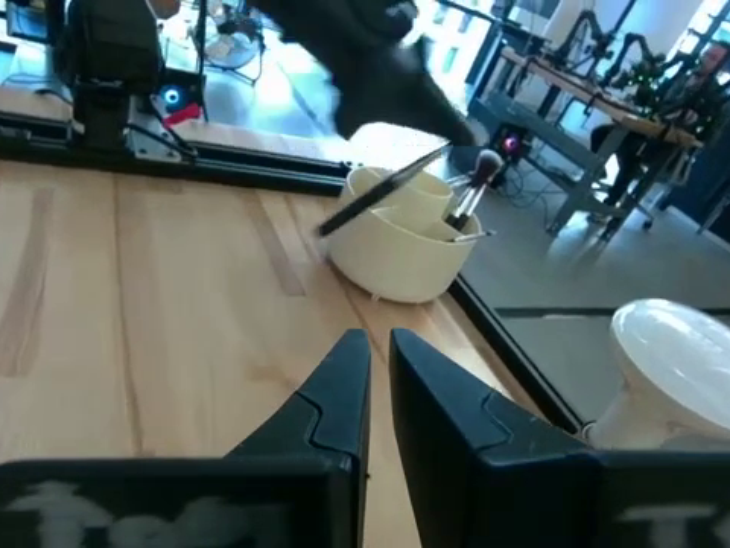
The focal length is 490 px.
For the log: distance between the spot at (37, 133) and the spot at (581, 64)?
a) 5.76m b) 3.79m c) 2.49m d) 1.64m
b
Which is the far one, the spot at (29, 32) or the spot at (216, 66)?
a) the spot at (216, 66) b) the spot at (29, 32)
a
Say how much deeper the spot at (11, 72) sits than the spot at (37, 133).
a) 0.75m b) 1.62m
b
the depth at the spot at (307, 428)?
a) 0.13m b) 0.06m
b
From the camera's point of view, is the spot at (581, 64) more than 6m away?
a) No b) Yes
a
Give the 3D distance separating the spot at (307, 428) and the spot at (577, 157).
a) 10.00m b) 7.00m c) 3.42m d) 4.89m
c
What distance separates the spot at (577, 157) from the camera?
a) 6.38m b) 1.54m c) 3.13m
c
